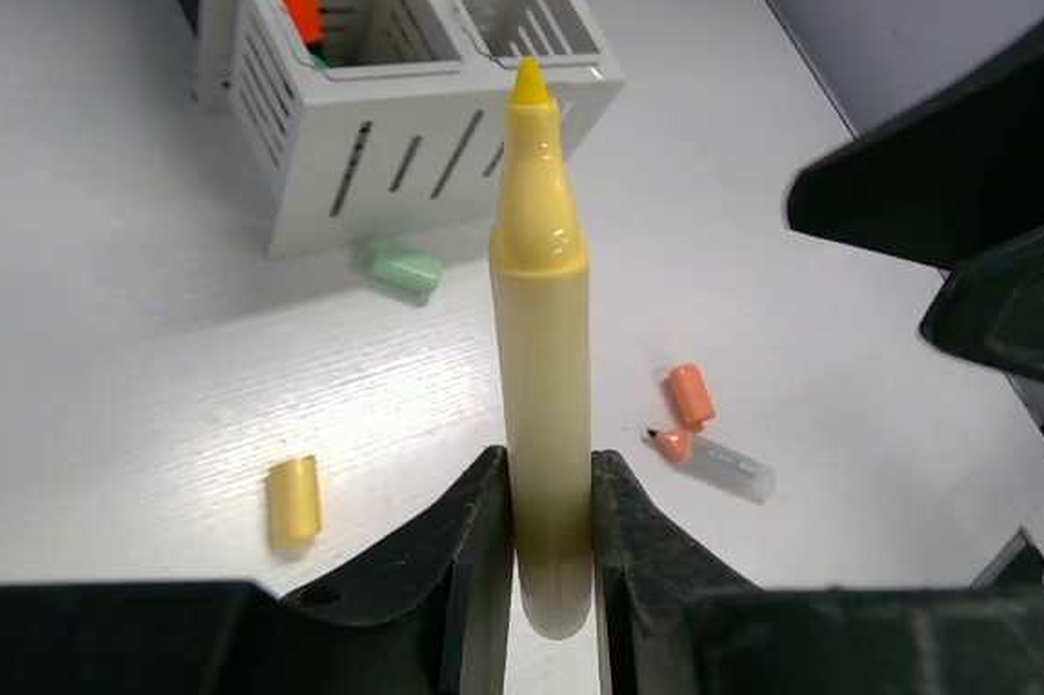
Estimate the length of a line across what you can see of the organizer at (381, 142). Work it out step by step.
Physical span ≈ 23.5 cm
Edges: (199, 97), (612, 97)
Span in pixels = 612 - 199 = 413 px
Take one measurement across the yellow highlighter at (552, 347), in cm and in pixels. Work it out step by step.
Physical span ≈ 1.3 cm
Edges: (498, 349), (587, 347)
Span in pixels = sqrt((587 - 498)^2 + (349 - 347)^2) = 89 px
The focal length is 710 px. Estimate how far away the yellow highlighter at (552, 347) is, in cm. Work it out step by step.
Depth = focal length * physical span / span in pixels = 710 * 1.3 / 89 = 10.4 cm
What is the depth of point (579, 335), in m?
0.11
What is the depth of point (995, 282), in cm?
10.5
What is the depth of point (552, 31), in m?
0.42
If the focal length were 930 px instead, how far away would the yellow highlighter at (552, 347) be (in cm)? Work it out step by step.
Depth = focal length * physical span / span in pixels = 930 * 1.3 / 89 = 13.6 cm
